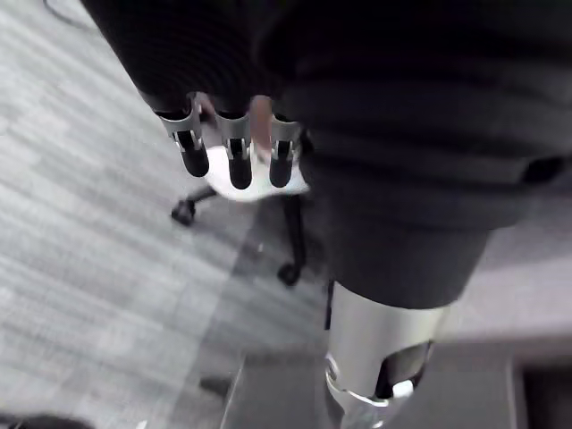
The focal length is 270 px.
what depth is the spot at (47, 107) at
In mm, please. Roughly 656 millimetres
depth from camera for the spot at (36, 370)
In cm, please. Roughly 47.0 centimetres
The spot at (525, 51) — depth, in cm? Roughly 3.5 centimetres
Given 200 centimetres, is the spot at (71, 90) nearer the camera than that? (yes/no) Yes
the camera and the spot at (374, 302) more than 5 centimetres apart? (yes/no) Yes
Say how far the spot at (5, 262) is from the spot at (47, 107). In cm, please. Roughly 39.1 centimetres
